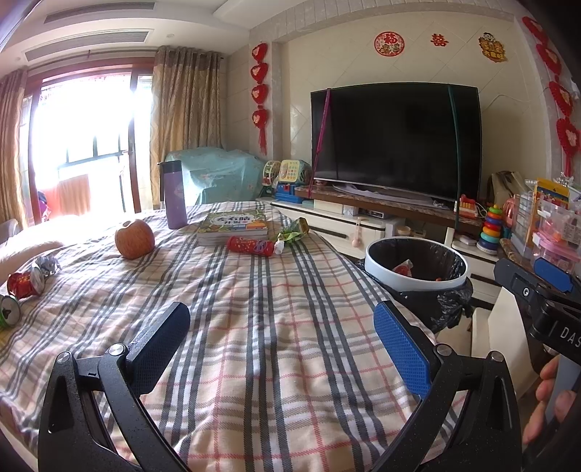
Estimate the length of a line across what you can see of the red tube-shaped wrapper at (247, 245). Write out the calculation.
Physical size ≈ 9.8 cm
Endpoints: (226, 243), (274, 249)
Size in pixels = sqrt((274 - 226)^2 + (249 - 243)^2) = 48 px
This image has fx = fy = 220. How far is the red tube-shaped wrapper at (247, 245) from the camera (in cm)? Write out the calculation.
Distance from the camera = focal length * physical size / size in pixels = 220 * 9.8 / 48 = 44.9 cm
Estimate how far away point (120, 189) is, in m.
2.998
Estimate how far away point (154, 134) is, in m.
1.990
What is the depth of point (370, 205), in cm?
122.9
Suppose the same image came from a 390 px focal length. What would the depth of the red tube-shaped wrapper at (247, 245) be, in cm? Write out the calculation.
Distance from the camera = focal length * physical size / size in pixels = 390 * 9.8 / 48 = 79.6 cm
